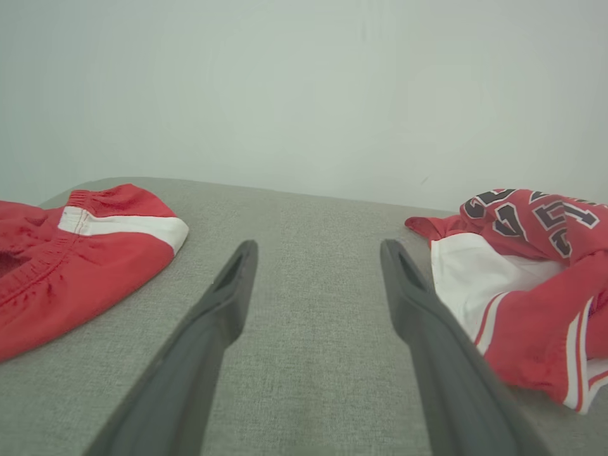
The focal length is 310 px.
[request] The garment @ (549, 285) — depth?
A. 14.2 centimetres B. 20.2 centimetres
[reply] B
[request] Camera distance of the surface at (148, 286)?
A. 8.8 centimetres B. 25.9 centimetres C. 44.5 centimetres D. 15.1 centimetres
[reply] B
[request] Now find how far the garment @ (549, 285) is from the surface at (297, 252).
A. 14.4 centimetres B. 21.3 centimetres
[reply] B
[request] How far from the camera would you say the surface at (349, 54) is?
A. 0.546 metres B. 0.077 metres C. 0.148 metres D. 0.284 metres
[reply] A
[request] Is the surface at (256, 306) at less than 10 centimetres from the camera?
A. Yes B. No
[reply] B
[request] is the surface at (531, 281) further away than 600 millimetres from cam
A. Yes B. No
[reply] B
